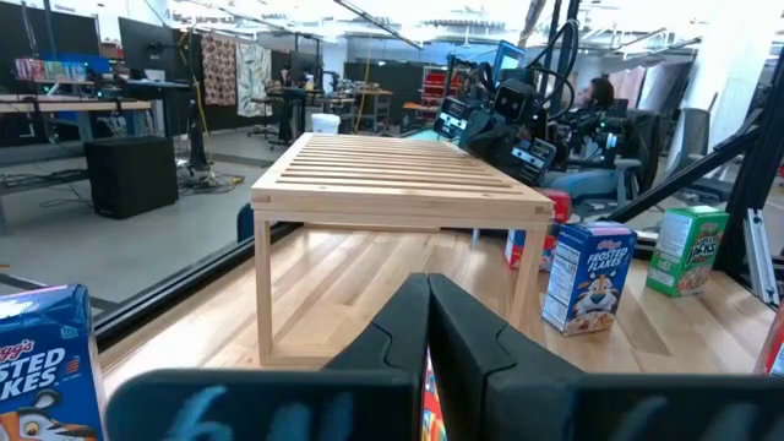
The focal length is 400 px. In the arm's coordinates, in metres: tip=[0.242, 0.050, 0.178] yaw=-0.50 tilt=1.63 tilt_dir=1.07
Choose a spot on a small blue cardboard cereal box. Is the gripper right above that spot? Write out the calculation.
Small blue cardboard cereal box: at (594, 249)
Where the gripper would land: below the picture
Offset right in the picture ≈ 0.201 m
Offset up in the picture ≈ 0.287 m
Picture right, in the arm's axes = (cos(yaw), sin(yaw)) = (cos(-0.50), sin(-0.50)) = (0.878, -0.479)
Picture up, in the arm's axes = (-sin(yaw), cos(yaw)) = (0.479, 0.878)
Move = offset right × picture right + offset up × picture up = 0.201 × (0.878, -0.479) + 0.287 × (0.479, 0.878) = (0.314, 0.156) m
Goal = tip + move = (0.242, 0.050) + (0.314, 0.156) = (0.556, 0.206) m
Length of the move = √(0.314² + 0.156²) = 0.351 m
Lined up (within 0.02 m)? 0.351 ≥ 0.02, so no
